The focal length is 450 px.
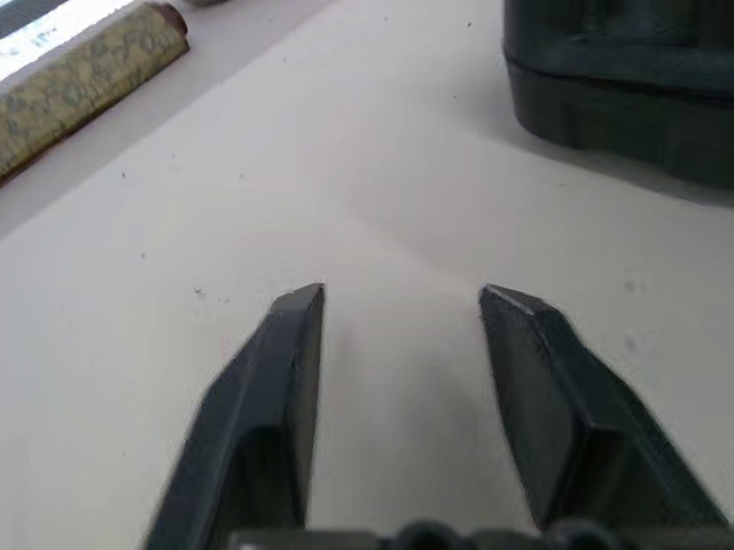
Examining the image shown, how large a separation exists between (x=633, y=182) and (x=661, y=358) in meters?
0.06

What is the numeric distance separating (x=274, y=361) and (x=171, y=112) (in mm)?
265

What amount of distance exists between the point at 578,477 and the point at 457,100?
14.4 cm

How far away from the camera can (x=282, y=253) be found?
0.16 meters

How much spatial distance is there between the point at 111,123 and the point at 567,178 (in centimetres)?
30.0

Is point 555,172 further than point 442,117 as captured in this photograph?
No

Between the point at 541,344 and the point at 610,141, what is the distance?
0.09 meters

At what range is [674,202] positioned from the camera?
11.9cm

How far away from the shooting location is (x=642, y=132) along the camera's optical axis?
121 mm

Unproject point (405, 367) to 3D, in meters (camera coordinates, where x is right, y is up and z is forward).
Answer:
(0.009, -0.021, 0.106)

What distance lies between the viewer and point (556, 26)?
0.416ft

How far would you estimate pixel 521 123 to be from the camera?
0.15 m

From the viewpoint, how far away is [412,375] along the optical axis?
104mm

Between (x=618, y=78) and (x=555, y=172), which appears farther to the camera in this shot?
(x=555, y=172)

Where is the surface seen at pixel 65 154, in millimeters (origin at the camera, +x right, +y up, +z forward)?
(-200, 82, 297)

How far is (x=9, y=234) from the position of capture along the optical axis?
0.24 metres

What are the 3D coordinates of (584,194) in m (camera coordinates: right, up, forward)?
(0.063, 0.024, 0.130)

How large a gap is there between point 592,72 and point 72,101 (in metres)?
0.33

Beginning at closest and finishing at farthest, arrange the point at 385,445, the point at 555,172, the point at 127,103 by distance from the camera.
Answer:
the point at 385,445 → the point at 555,172 → the point at 127,103

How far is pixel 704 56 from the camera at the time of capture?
0.10 meters

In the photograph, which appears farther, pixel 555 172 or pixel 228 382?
pixel 555 172

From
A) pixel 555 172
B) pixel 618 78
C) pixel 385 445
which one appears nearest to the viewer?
pixel 385 445

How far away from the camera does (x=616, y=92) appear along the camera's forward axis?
0.12 metres
